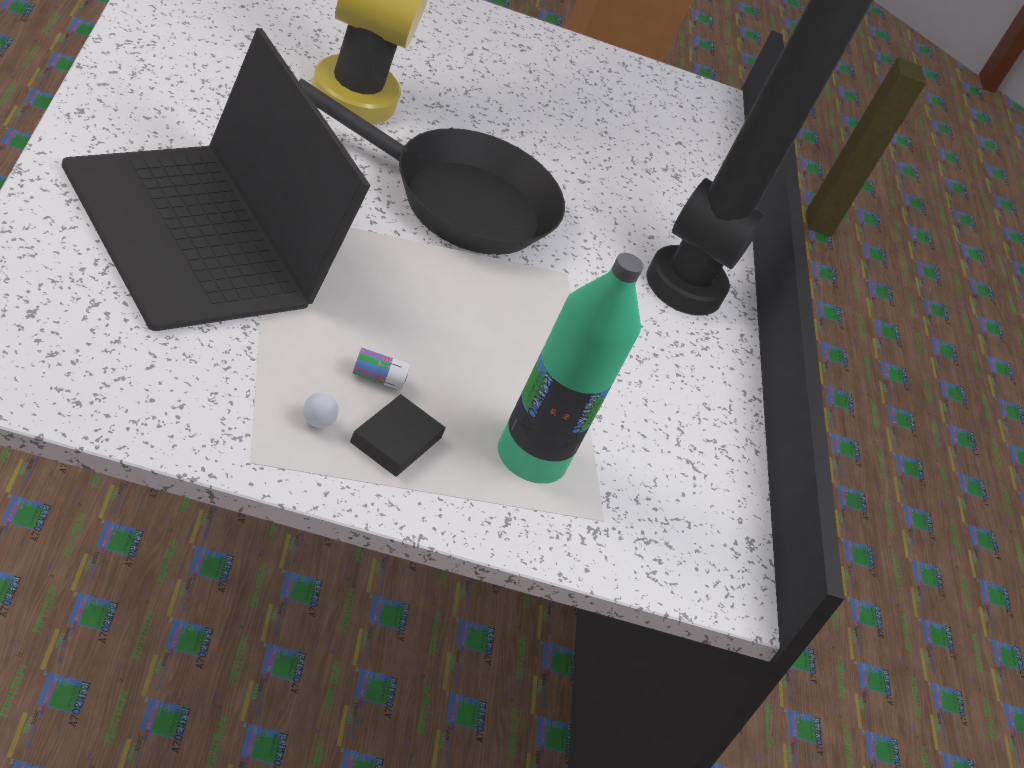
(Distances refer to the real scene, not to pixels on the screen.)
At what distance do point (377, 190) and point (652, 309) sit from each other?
41.0 centimetres

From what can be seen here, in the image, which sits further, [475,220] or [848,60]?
[848,60]

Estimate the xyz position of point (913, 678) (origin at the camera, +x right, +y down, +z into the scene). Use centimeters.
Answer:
(74.4, 54.6, 277.3)

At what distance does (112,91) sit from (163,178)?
0.197 metres

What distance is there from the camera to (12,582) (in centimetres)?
228.8

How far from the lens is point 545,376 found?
1654mm

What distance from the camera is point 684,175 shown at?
232.2 centimetres

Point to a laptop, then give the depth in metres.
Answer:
(228, 205), 1.894 metres

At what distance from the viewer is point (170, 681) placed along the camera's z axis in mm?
2258

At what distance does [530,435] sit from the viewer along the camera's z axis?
1.702 m

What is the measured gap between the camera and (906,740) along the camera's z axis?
266.0cm

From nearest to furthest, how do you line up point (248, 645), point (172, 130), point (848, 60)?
point (172, 130) < point (248, 645) < point (848, 60)

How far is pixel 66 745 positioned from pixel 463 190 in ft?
3.181

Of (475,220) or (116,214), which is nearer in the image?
(116,214)

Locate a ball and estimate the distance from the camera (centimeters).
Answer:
[320, 410], 166.7 centimeters

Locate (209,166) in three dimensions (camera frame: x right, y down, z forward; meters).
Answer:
(-0.391, -0.281, 1.934)

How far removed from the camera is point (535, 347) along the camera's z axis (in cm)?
191.6

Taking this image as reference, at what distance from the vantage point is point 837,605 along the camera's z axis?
5.310ft

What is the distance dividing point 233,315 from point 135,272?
124 millimetres
